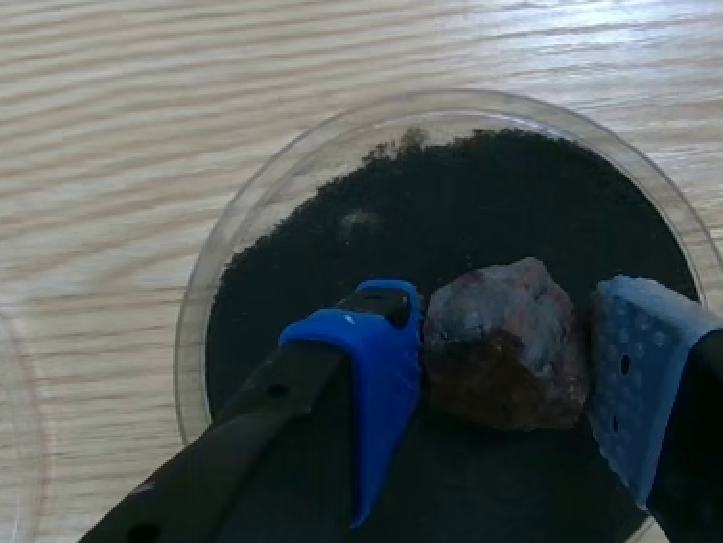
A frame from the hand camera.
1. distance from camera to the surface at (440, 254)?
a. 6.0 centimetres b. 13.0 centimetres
b.
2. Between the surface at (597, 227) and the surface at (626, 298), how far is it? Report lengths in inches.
0.5 inches
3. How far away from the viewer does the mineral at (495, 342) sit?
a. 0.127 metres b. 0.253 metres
a.
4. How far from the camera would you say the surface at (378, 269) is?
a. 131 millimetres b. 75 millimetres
a.
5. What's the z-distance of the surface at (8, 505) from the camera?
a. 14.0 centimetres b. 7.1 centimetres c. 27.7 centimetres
a.
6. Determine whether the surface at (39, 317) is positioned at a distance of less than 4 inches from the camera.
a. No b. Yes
a.
